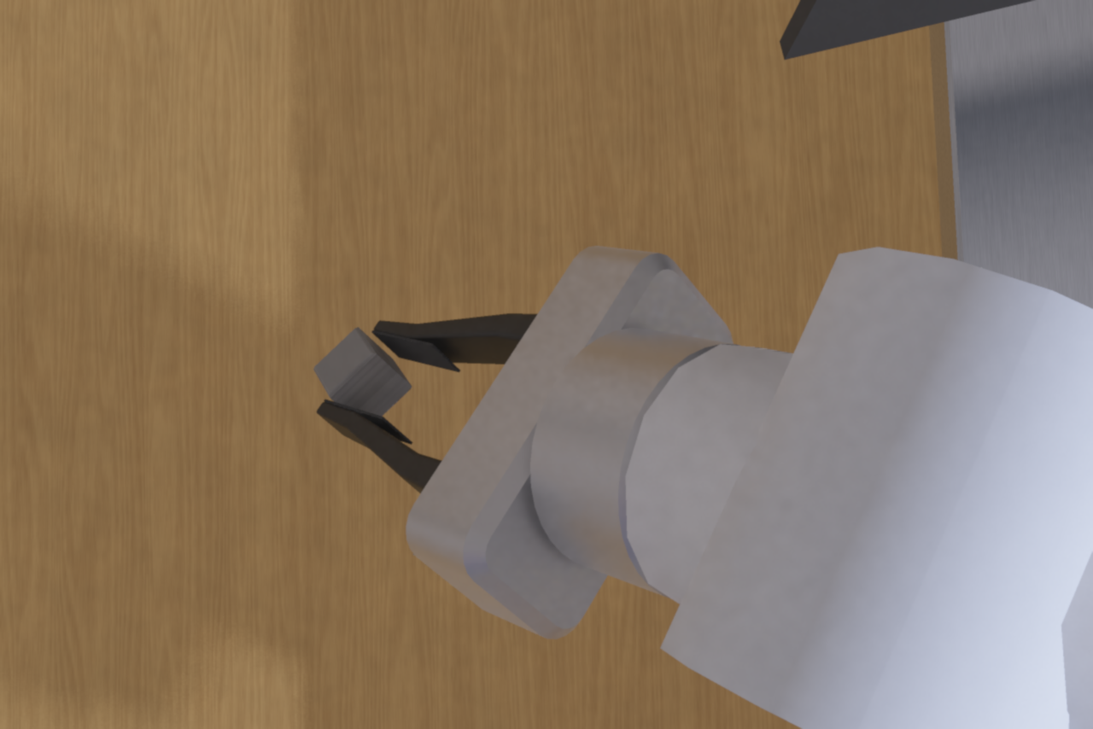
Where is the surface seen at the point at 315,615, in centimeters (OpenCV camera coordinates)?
(-21.5, 23.5, 130.0)

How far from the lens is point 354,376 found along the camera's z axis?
1.688ft

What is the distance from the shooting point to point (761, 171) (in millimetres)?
1342

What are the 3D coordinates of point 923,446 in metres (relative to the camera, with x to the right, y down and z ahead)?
(0.080, 0.017, 0.298)

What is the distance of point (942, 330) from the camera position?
0.993 feet

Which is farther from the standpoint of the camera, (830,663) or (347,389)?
(347,389)

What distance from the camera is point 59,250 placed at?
4.376 feet

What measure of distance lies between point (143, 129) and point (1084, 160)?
95.7 centimetres

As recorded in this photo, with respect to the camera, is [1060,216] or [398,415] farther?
[398,415]

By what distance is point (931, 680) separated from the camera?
11.34 inches

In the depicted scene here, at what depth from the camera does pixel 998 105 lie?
0.65 metres

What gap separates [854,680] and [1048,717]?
0.142 feet

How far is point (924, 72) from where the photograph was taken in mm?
1352

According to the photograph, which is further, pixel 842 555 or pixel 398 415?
pixel 398 415

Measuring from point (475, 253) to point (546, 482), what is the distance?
954mm

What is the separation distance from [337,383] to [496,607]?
0.13 metres

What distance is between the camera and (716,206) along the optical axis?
52.71 inches
